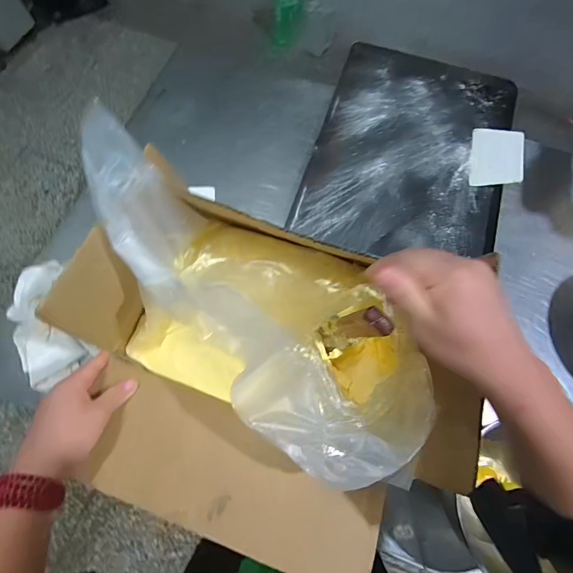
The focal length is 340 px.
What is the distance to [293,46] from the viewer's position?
69.47 inches

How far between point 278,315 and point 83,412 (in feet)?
0.743

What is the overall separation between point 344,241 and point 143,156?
38.8 cm

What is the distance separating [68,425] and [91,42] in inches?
87.01

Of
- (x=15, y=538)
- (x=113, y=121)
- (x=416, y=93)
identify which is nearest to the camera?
(x=15, y=538)

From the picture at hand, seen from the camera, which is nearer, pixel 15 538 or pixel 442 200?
pixel 15 538

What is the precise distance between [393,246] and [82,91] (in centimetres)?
185.9

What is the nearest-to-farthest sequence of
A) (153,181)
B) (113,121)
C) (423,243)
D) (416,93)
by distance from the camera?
(113,121), (153,181), (423,243), (416,93)

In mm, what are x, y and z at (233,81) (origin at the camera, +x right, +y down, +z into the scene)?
(-127, -490, 806)

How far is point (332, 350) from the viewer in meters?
0.503

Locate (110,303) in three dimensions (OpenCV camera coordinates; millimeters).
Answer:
(-217, 21, 416)

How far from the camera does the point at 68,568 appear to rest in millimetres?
1061

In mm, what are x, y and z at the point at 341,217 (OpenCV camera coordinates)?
(110, -139, 677)

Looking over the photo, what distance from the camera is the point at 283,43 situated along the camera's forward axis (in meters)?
1.748

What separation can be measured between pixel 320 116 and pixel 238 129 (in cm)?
19.5

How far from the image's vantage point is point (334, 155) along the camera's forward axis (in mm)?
718

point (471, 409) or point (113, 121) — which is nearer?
point (471, 409)

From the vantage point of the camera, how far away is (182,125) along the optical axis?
79.3 cm

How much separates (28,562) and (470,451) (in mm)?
394

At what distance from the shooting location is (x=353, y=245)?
0.656m

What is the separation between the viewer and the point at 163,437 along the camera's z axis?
1.296 ft

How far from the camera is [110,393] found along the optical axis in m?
0.391

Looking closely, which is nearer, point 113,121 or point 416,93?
point 113,121
